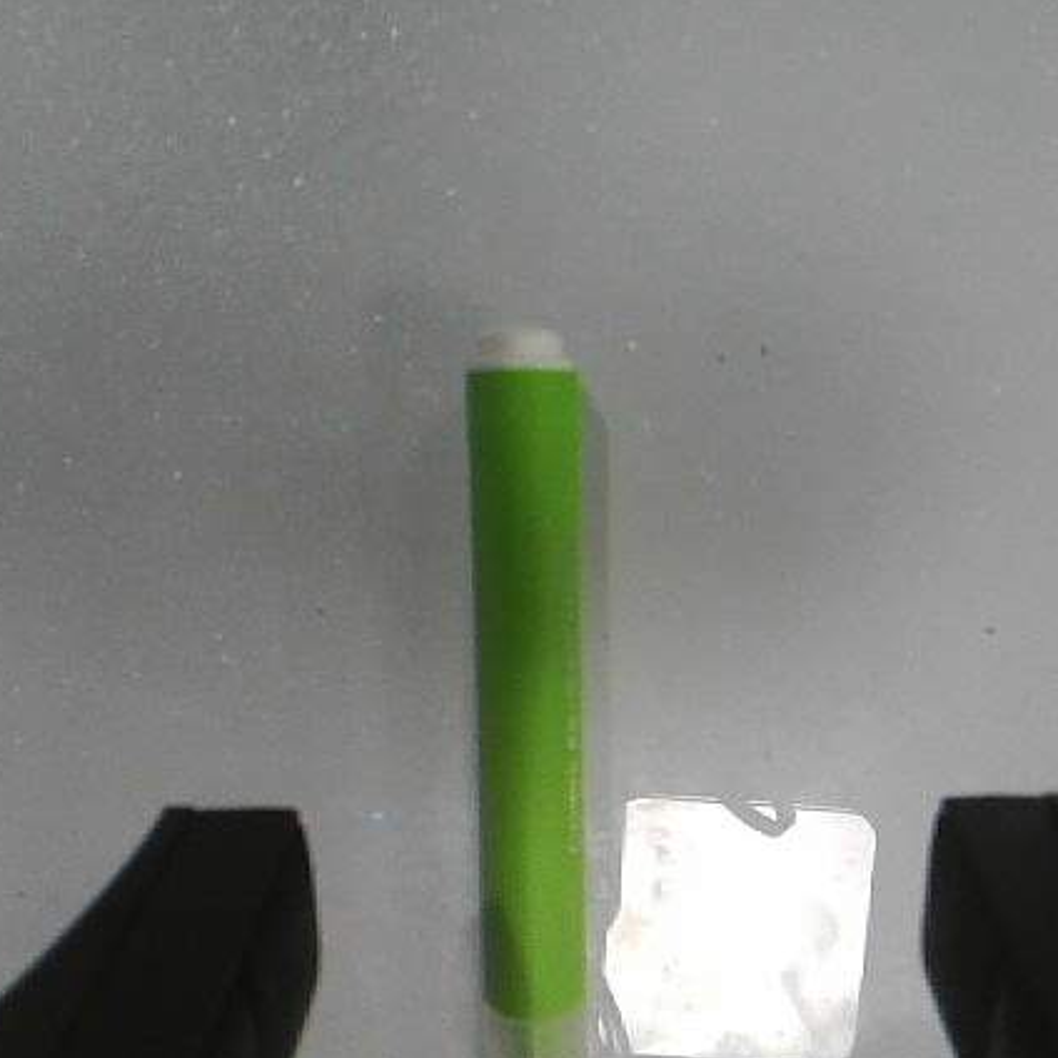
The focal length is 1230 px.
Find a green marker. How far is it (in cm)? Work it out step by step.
Pixel: (527, 393)
Edges: (479, 758), (579, 758)
Size in pixels = 579 − 479 = 100 px
True size ≈ 1.4 cm
Distance from the camera = focal length × true size / size in pixels = 1230 × 1.4 / 100 = 17.2 cm
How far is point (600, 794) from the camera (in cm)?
18.6
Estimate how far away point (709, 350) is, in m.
0.179
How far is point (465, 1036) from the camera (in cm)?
18.9
